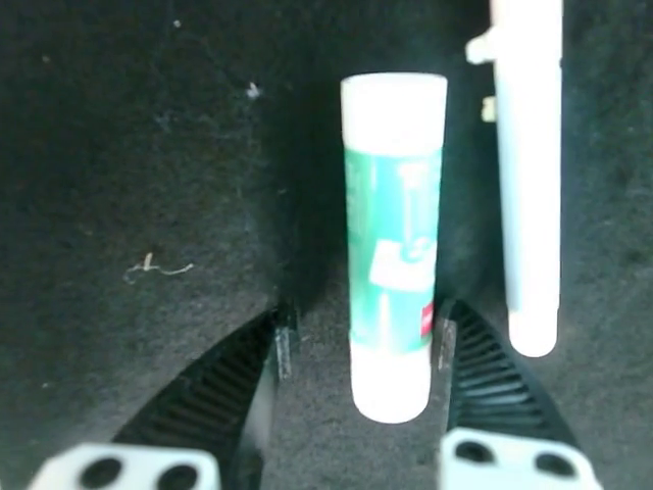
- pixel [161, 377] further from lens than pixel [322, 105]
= yep
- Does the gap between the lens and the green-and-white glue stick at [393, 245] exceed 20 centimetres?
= nope
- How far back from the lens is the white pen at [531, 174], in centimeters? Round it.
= 11
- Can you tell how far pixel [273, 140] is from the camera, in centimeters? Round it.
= 11
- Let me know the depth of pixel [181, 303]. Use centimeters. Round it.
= 13
